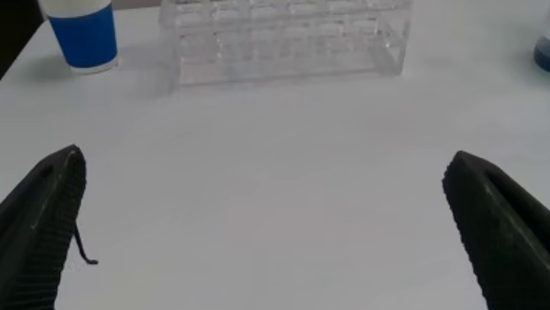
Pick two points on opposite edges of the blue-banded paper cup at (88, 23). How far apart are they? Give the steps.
Real span ≈ 6.1 cm
Edges: (53, 28), (112, 21)
Span in pixels = √((112 - 53)² + (28 - 21)²) = 59 px
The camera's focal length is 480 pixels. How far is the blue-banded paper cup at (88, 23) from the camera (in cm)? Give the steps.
Depth = focal length · real span / span in pixels = 480 · 6.1 / 59 = 49.6 cm
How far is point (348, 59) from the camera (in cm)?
48.1
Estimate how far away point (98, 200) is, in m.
0.369
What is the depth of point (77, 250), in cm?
33.0
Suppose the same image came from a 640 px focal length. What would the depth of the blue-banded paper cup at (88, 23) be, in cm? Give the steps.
Depth = focal length · real span / span in pixels = 640 · 6.1 / 59 = 66.2 cm
